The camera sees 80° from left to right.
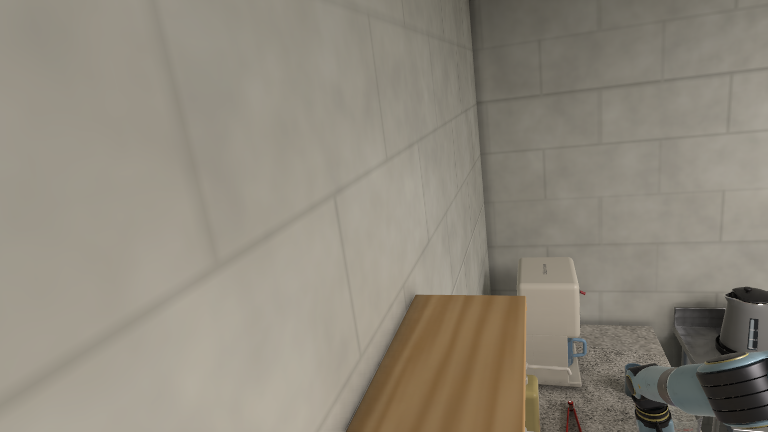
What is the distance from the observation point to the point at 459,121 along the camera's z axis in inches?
53.12

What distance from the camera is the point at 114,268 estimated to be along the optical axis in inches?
9.06

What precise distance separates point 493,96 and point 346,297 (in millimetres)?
1450

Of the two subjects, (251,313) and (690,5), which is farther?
(690,5)

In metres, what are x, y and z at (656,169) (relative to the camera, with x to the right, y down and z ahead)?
(0.997, -0.170, 1.673)

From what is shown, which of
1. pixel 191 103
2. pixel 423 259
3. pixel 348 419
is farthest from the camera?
pixel 423 259

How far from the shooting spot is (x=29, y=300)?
19.1 centimetres

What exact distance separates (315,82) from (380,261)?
0.860ft

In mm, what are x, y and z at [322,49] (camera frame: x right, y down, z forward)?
(-64, -172, 473)

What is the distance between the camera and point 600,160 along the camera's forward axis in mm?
1719

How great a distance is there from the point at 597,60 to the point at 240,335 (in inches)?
66.39

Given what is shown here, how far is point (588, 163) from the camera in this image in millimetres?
1734

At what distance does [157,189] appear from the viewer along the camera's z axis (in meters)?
0.259

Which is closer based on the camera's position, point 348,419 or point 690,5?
point 348,419

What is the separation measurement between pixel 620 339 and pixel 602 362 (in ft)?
0.596

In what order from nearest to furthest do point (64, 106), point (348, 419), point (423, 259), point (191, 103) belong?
1. point (64, 106)
2. point (191, 103)
3. point (348, 419)
4. point (423, 259)

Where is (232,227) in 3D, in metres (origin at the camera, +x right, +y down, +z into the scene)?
(-0.106, 0.008, 0.321)

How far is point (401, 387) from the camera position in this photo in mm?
540

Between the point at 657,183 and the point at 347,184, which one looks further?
the point at 657,183

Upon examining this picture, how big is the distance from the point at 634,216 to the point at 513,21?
0.862 meters

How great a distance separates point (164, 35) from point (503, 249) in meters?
1.794

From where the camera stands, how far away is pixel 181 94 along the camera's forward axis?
0.917ft

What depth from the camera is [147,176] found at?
0.828 feet
